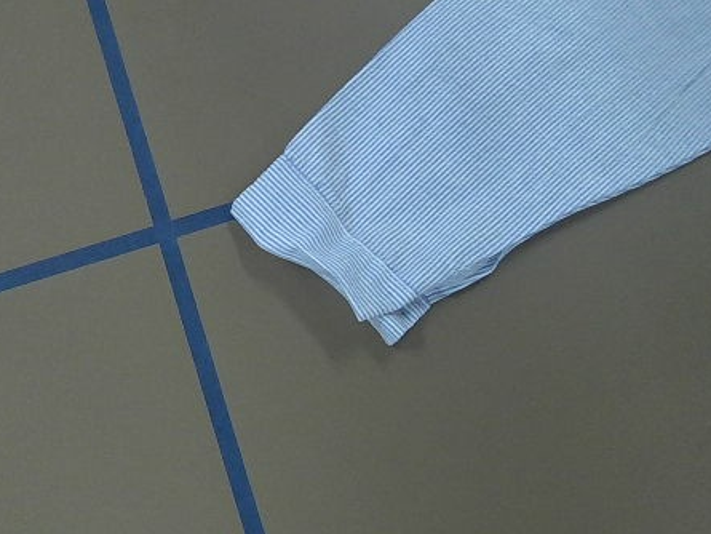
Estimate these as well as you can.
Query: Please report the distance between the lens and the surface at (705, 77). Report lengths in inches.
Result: 17.3 inches.
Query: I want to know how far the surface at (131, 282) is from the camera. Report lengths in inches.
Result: 15.6 inches.
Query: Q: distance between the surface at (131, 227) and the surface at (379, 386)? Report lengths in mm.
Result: 160 millimeters.
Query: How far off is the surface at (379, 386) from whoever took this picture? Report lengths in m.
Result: 0.398 meters.
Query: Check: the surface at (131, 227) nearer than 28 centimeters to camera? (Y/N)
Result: N.
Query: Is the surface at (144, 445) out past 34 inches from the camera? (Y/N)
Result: N.
